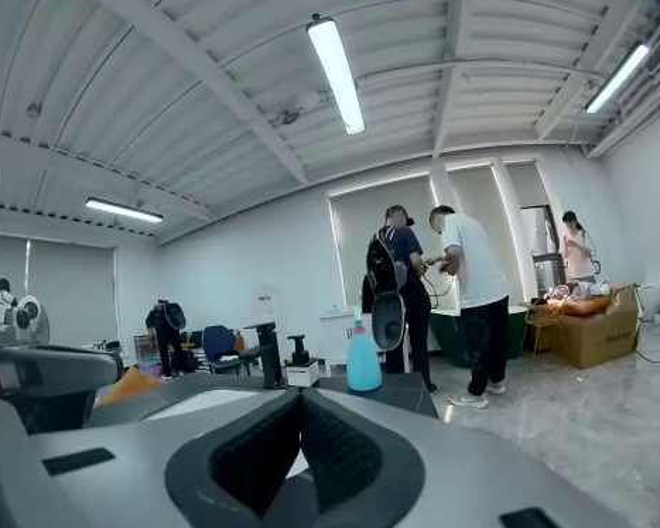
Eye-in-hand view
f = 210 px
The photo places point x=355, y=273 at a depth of 3.28m.
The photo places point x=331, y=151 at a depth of 2.91m.
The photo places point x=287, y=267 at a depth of 3.43m.
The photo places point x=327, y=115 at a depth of 2.22m.
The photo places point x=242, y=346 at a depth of 3.37m.
